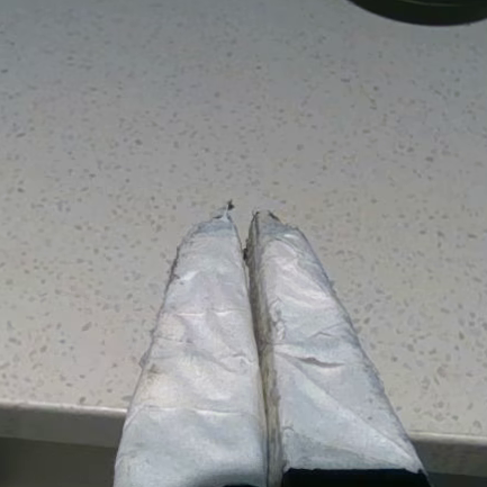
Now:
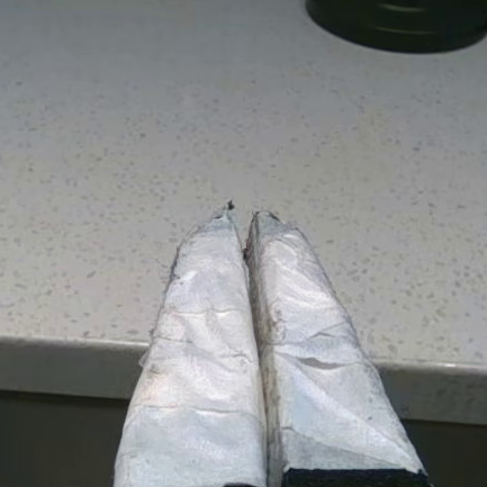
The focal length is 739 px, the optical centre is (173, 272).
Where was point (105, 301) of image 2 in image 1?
[100, 361]
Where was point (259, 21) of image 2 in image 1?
out of view
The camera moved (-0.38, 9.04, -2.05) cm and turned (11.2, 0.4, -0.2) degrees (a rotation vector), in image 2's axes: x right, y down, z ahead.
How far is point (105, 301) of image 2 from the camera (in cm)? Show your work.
Same point in image 1: (100, 361)
Lens distortion: small
Without the rotation = (100, 361) rotated by (-11.2, -0.4, 0.2) degrees = (91, 513)
Disparity in y = 513 - 301 = 212 px
Pixels from centre = 513 - 272 = 241 px
Depth = (focal length × move down - pixels from centre × move ahead) / disparity = (739 × 9.04 - 241 × (-2.05)) / 212 = (6680.56 - (-494.05)) / 212 = 7174.61 / 212 = 33.8 cm
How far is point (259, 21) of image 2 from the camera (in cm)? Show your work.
Same point in image 1: out of view, so can't triangulate
Depth ≈ 55.2 cm
